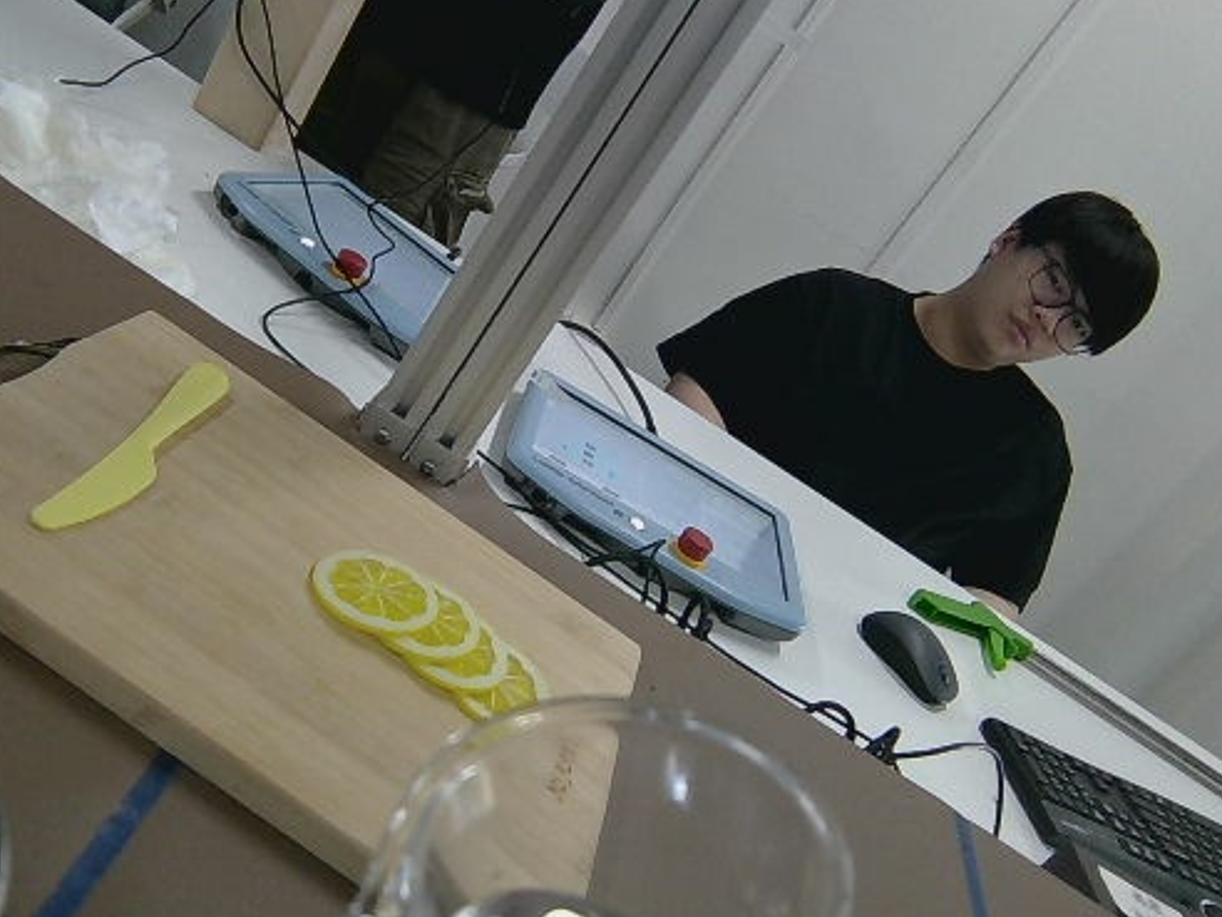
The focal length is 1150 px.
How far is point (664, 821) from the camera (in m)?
0.165
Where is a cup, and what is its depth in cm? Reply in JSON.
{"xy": [602, 848], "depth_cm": 16.7}
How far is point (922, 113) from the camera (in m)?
2.350
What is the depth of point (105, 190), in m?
0.874
